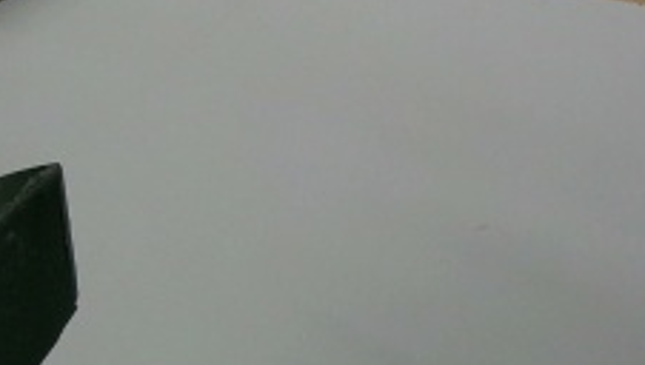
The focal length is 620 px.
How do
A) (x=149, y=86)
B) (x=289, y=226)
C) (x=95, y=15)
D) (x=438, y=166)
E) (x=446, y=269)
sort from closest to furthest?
1. (x=446, y=269)
2. (x=289, y=226)
3. (x=438, y=166)
4. (x=149, y=86)
5. (x=95, y=15)

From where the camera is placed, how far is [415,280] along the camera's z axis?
0.250 m

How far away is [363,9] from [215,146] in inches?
6.16

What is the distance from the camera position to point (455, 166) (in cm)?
29.5

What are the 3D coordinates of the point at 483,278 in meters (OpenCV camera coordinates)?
(0.063, 0.037, 0.248)

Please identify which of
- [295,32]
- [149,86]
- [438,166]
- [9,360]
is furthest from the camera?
[295,32]

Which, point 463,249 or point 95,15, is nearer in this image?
point 463,249

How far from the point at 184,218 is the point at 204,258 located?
1.06 inches

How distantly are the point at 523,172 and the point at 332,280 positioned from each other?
106 mm

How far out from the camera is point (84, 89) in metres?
0.368

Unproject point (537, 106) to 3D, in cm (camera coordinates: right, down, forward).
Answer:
(11.2, -3.9, 32.2)

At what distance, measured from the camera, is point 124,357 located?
23.5cm

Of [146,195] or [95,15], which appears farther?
[95,15]

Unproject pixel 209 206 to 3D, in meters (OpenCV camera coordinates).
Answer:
(-0.052, 0.011, 0.288)

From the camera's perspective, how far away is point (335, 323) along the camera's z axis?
0.238 m

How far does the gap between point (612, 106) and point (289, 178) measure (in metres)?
0.169

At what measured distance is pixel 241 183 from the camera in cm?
29.8

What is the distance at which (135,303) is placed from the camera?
0.253 m

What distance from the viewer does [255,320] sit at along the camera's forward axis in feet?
0.795

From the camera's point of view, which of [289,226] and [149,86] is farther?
[149,86]

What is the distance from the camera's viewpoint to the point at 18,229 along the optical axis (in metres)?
0.078

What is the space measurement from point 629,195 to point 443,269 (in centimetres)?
9.2

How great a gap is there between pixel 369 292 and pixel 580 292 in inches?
3.16
